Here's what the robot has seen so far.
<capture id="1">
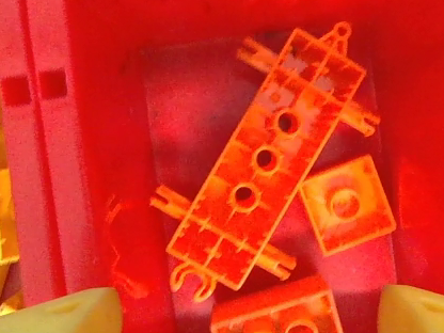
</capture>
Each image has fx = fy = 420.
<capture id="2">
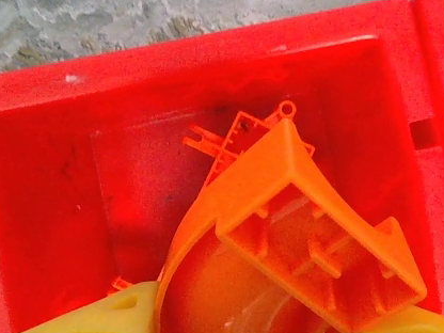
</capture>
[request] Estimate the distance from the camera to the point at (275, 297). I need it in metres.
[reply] Around 0.080 metres
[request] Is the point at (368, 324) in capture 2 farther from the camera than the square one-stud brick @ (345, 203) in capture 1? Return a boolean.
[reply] False
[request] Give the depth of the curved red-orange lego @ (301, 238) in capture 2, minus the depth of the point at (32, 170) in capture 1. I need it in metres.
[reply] -0.036 metres
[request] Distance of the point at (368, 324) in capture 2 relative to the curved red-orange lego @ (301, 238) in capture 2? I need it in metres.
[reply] Around 0.018 metres
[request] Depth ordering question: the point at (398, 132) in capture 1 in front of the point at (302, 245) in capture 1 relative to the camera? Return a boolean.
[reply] True
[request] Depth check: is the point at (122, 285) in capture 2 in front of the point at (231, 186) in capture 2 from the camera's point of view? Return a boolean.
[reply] False
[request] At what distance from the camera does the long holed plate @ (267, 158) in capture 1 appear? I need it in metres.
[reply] Around 0.161 metres
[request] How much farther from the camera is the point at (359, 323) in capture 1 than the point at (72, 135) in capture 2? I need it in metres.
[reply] 0.025 metres
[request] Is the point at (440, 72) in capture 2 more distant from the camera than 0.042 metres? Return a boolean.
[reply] True
